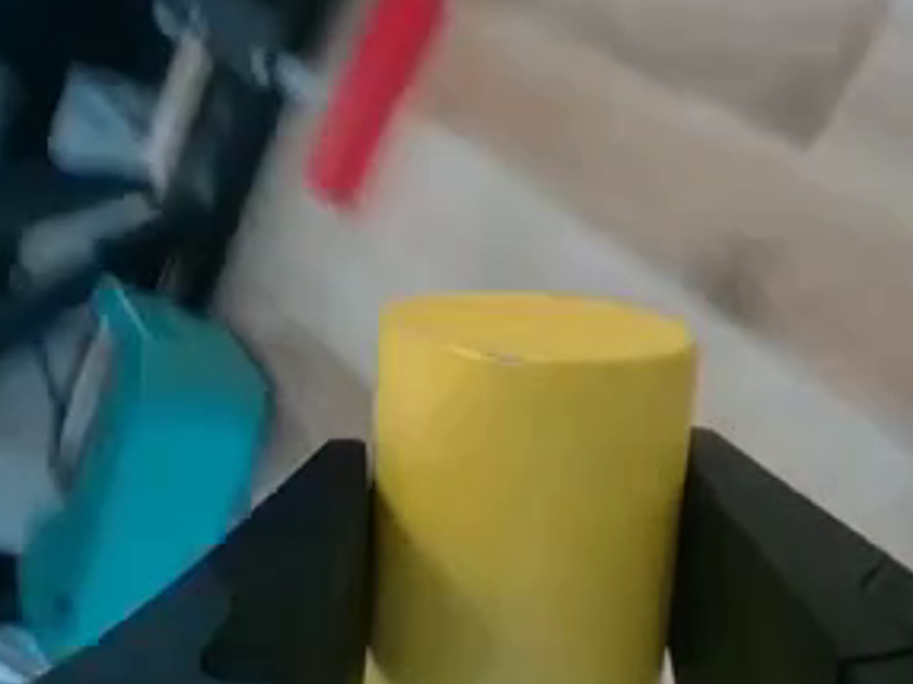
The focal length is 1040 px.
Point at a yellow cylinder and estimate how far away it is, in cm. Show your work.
Position in the image: (539, 383)
Edge pixels: (376, 581), (665, 594)
Size in the image = sqrt((665 - 376)^2 + (594 - 581)^2) = 289 px
Real size ≈ 2.6 cm
Depth = focal length * real size / size in the image = 1040 * 2.6 / 289 = 9.4 cm
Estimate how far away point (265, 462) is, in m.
0.429
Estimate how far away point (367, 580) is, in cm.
9.8
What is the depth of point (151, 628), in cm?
6.6
